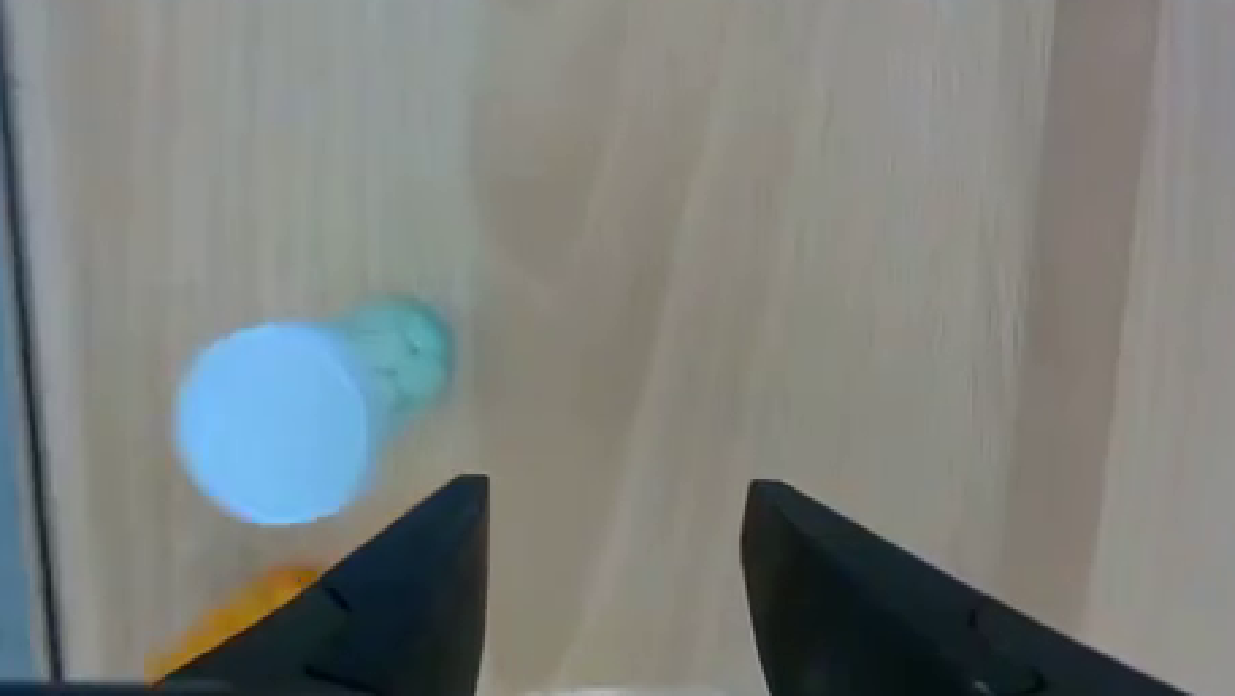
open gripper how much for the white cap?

1.1 in

